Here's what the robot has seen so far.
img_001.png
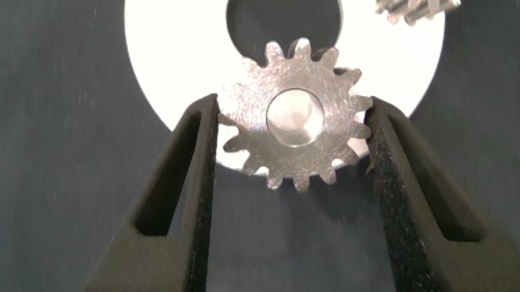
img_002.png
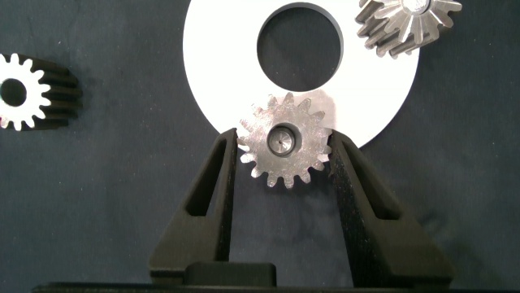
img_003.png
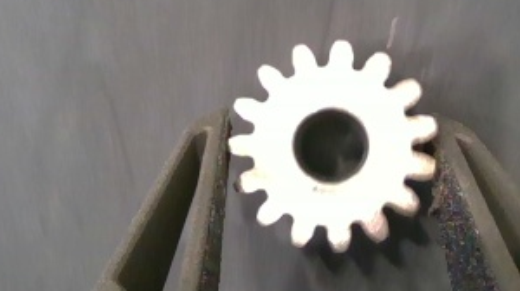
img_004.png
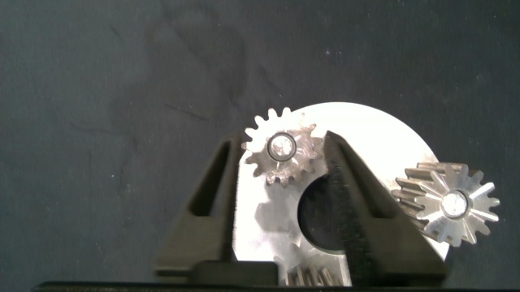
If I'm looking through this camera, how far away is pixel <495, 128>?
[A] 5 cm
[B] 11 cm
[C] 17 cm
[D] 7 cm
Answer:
C
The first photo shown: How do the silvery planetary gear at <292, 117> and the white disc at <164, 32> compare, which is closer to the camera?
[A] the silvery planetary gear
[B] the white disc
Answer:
A
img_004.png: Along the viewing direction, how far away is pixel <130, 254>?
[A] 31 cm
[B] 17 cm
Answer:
B
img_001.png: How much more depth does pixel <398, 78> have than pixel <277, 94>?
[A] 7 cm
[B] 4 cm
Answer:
A
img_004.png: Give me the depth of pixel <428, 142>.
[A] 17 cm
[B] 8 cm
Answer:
A
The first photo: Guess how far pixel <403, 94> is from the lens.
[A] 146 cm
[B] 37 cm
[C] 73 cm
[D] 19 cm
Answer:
D
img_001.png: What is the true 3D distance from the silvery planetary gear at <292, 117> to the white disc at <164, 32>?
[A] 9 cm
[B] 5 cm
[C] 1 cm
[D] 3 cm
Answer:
A
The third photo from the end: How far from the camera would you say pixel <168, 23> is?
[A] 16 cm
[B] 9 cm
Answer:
A
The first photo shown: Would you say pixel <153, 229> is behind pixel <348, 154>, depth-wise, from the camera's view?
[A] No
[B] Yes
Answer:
A
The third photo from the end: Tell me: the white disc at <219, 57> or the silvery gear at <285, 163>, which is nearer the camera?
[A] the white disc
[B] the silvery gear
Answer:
B
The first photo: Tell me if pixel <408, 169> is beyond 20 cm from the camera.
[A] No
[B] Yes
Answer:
A
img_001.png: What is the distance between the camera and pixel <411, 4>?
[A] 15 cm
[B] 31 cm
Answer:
A
